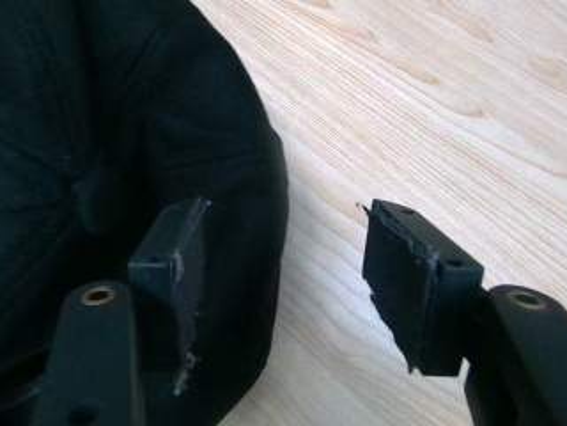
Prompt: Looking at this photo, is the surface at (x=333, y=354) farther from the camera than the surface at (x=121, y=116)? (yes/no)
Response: Yes.

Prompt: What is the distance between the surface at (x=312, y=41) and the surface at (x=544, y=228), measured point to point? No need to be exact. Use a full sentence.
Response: Between the surface at (x=312, y=41) and the surface at (x=544, y=228), the distance is 0.18 meters.

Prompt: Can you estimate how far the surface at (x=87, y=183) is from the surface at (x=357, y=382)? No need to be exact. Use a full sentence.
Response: The Euclidean distance from the surface at (x=357, y=382) to the surface at (x=87, y=183) measures 0.15 meters.

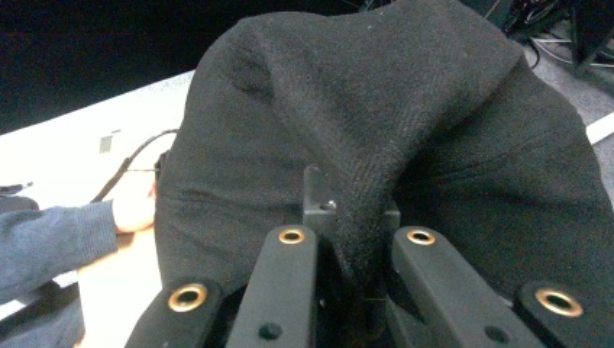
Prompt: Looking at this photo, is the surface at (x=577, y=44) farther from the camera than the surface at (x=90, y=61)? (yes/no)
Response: Yes.

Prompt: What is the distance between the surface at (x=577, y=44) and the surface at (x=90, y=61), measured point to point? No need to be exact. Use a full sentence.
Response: Between the surface at (x=577, y=44) and the surface at (x=90, y=61), the distance is 2.06 meters.

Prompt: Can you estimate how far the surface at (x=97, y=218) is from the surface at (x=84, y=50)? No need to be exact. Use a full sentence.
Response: The Euclidean distance from the surface at (x=84, y=50) to the surface at (x=97, y=218) measures 0.93 meters.

